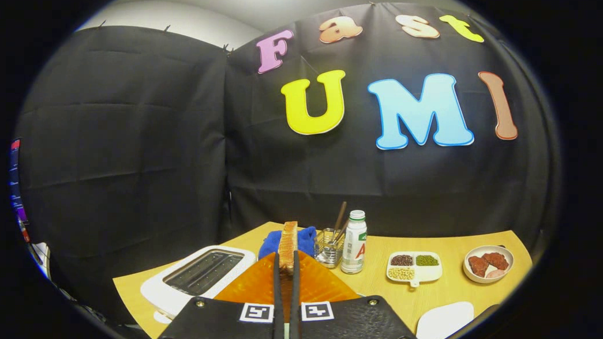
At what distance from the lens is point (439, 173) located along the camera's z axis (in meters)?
0.487

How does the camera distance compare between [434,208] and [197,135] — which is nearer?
[434,208]

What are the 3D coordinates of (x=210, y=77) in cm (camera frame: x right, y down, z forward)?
(-56.1, -68.1, 93.8)

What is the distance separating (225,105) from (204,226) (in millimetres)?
848

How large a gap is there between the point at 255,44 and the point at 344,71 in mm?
709

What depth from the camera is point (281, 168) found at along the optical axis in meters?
0.836

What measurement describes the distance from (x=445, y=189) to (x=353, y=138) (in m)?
0.400

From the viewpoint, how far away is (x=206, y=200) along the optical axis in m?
0.930

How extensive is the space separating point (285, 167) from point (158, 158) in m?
0.625

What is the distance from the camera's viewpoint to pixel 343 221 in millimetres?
682

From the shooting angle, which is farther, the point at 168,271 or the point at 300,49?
the point at 300,49

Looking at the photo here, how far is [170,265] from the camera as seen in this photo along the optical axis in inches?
15.75

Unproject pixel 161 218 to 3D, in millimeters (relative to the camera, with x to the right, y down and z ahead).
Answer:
(-681, 275, 684)

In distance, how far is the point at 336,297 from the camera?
72 mm

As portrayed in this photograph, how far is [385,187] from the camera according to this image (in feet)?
1.955

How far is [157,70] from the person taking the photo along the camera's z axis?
0.614m

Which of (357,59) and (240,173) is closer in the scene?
(357,59)

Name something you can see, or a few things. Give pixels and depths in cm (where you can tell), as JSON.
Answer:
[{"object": "green cap", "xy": [358, 214], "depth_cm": 40.4}, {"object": "white smooth rounded tray", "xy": [444, 322]}, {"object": "blue soft folded cloth", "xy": [307, 238], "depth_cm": 55.7}, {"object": "yellow wooden table", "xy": [375, 281], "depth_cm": 35.6}]
